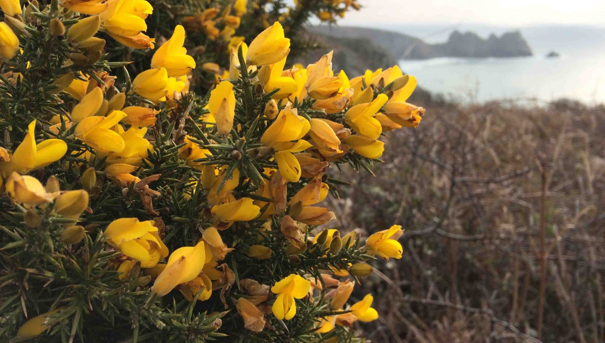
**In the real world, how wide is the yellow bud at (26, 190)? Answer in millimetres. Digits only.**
8

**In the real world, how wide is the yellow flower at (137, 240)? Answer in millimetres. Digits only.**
14

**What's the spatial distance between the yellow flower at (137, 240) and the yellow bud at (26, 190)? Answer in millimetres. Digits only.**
38

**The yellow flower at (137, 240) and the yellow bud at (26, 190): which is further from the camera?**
yellow flower

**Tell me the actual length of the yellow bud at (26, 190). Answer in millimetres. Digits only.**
13

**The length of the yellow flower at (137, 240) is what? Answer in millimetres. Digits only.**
21

